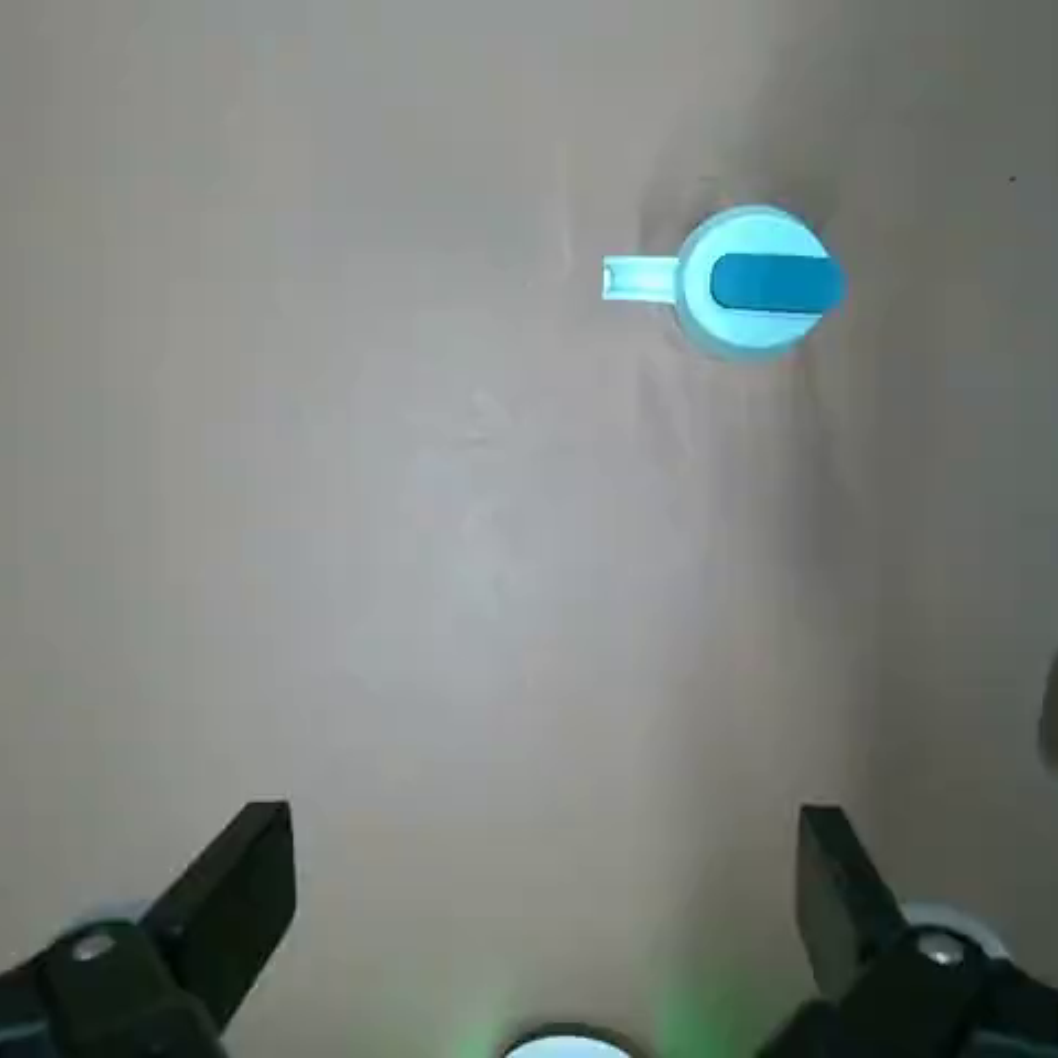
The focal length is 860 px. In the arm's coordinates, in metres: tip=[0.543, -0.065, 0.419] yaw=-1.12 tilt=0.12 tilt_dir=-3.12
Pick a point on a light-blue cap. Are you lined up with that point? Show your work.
Light-blue cap: at (754, 283)
Going straight down, the gripper lands at: (628, 466)
Offset right in the picture ≈ 0.056 m
Offset up in the picture ≈ 0.105 m
Picture right, in the arm's axes = (cos(yaw), sin(yaw)) = (cos(-1.12), sin(-1.12)) = (0.436, -0.900)
Picture up, in the arm's axes = (-sin(yaw), cos(yaw)) = (0.900, 0.436)
Move = offset right * picture right + offset up * picture up = 0.056 * (0.436, -0.900) + 0.105 * (0.900, 0.436) = (0.119, -0.005) m
Goal = tip + move = (0.543, -0.065) + (0.119, -0.005) = (0.662, -0.070) m
Distance to move = sqrt(0.119^2 + (-0.005)^2) = 0.119 m
Lined up (within 0.02 m)? 0.119 >= 0.02, so no
